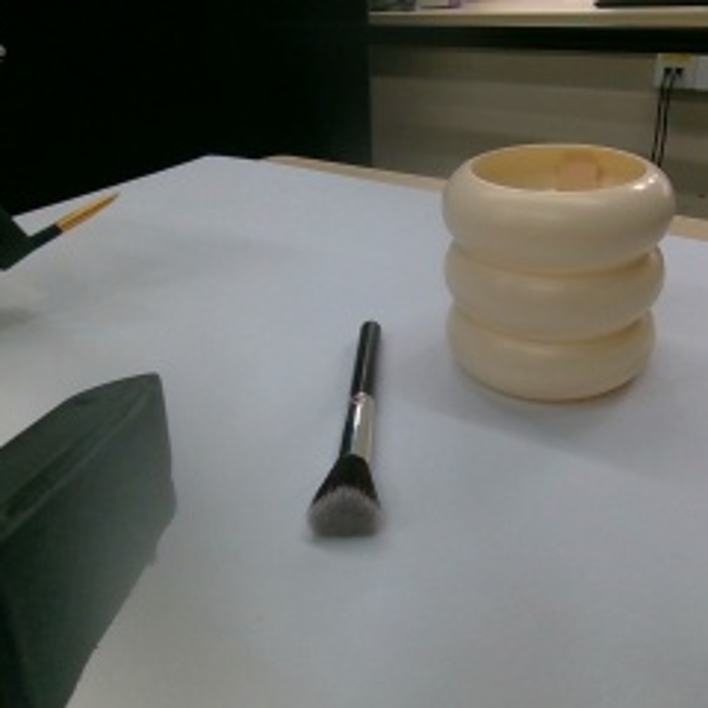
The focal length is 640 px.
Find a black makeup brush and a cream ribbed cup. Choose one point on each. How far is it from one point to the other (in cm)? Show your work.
Black makeup brush: pixel (346, 508), depth ≈ 23.5 cm
Cream ribbed cup: pixel (559, 210), depth ≈ 25.1 cm
Gap in the image plane ≈ 13.9 cm
Depth gap = 25.1 - 23.5 = 1.6 cm
Straight-line distance = sqrt(gap in the image plane^2 + depth gap^2) = sqrt(13.9^2 + 1.6^2) = 14.0 cm
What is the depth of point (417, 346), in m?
0.351
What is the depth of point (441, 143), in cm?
178.2
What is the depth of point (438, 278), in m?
0.425
